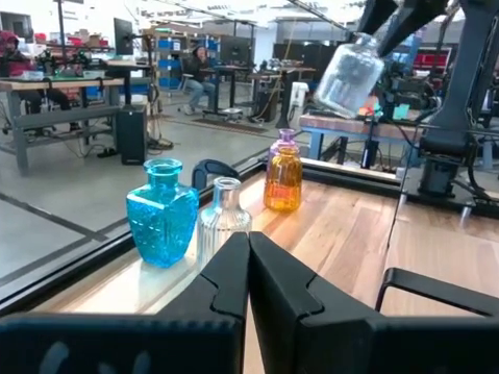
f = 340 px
- Does a 10cm opening suffice to grasp the yellow vase across its width?
- Yes
- Estimate the actual length of the yellow vase. A rough figure will do. Tell me briefly.
- Somewhere around 11cm.
